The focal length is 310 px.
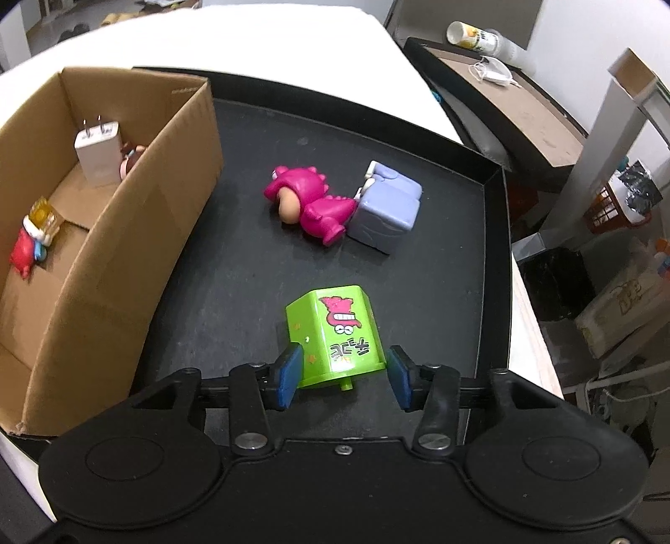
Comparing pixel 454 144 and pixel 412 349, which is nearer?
pixel 412 349

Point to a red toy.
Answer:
(23,251)

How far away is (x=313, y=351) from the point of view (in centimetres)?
13.9

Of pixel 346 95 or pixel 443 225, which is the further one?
pixel 346 95

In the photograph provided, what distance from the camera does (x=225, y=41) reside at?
328 mm

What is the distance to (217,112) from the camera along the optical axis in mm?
260

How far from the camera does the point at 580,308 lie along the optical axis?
1.760 ft

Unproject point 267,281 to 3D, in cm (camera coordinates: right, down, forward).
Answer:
(-5.3, 0.4, 21.1)

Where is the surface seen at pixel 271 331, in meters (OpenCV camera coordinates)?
(-0.048, 0.037, 0.199)

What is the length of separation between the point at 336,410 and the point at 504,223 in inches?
8.23

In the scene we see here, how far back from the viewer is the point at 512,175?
40.0 cm

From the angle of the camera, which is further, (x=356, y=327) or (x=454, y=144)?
(x=454, y=144)

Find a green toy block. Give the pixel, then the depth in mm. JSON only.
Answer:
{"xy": [335, 331], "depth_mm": 141}

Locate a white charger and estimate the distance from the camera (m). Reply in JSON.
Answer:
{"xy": [99, 153], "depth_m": 0.167}

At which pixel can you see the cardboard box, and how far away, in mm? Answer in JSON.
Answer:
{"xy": [126, 234], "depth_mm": 115}

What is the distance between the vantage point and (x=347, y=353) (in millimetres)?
137

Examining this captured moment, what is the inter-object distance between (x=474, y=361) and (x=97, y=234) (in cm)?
25.6

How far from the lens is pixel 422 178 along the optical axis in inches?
11.11

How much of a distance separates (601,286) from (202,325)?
0.794 metres

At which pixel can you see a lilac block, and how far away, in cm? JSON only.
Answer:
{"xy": [387, 214], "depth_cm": 20.4}

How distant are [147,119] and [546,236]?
0.643 metres

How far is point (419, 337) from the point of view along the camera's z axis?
223mm

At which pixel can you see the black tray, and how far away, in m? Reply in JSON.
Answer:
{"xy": [461, 272], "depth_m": 0.254}
